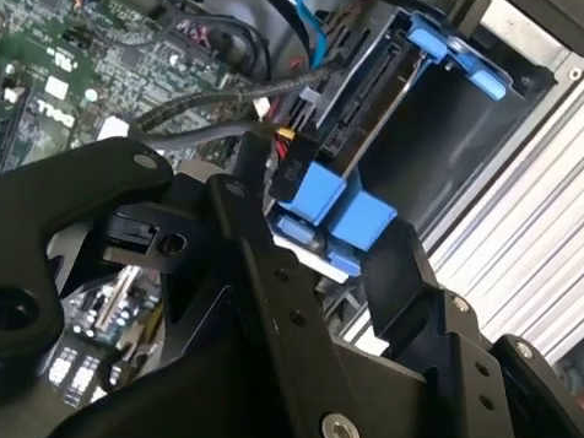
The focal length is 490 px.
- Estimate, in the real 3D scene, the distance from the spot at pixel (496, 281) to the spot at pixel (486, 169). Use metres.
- 0.259 metres
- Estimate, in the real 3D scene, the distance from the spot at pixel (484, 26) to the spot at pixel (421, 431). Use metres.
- 0.154 metres
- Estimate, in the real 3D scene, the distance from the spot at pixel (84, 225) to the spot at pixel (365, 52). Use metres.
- 0.151 metres
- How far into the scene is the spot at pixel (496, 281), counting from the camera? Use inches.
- 17.0 inches
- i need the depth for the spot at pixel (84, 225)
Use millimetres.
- 86 millimetres
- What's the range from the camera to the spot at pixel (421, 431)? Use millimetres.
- 83 millimetres
